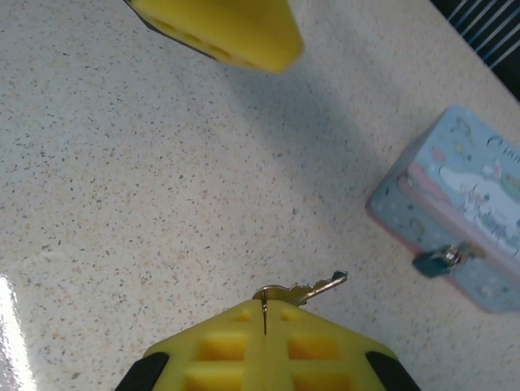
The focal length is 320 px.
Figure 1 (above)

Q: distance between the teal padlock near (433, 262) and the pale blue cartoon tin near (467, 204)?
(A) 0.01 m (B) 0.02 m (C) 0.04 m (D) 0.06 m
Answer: (D) 0.06 m
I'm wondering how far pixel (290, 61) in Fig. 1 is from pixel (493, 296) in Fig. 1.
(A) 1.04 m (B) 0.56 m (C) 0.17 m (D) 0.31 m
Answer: (D) 0.31 m
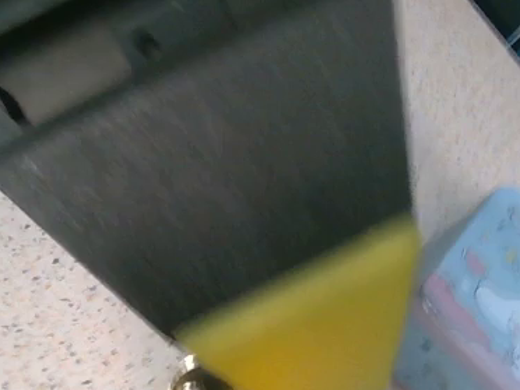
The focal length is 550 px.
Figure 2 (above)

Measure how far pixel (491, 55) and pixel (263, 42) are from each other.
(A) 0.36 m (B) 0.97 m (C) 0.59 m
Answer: (C) 0.59 m
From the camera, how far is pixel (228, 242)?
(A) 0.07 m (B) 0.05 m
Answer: (A) 0.07 m
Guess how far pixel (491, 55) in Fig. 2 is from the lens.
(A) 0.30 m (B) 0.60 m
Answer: (B) 0.60 m
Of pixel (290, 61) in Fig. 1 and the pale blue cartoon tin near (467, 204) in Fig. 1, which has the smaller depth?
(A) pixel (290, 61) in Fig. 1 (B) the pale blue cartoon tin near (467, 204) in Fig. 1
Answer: (A) pixel (290, 61) in Fig. 1
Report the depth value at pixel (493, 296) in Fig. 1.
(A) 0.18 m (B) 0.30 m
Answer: (B) 0.30 m
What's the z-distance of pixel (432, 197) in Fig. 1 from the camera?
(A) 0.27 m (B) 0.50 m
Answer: (A) 0.27 m
